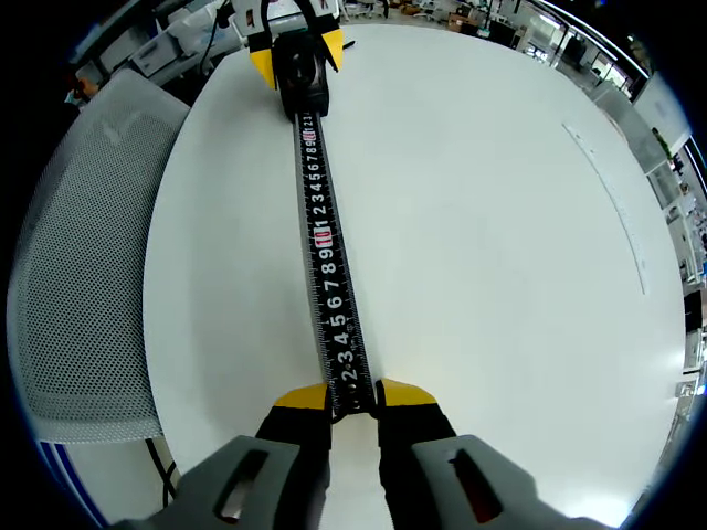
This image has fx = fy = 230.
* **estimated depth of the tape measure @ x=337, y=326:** 11.6 centimeters
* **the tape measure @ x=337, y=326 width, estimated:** 2.2 centimeters
